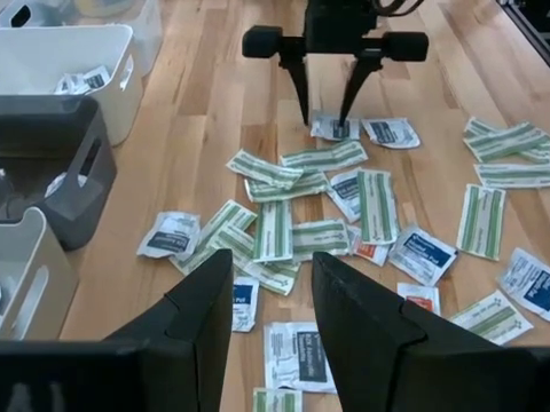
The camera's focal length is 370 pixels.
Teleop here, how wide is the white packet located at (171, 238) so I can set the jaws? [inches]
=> ~1.9 in.
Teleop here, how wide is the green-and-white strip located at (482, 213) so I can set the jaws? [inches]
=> ~1.5 in.
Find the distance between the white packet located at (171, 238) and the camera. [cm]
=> ~34.5 cm.
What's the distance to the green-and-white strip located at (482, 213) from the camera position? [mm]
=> ~348 mm.
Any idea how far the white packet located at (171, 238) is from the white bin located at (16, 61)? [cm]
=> ~34.9 cm.
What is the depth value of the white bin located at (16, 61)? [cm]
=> ~48.3 cm.
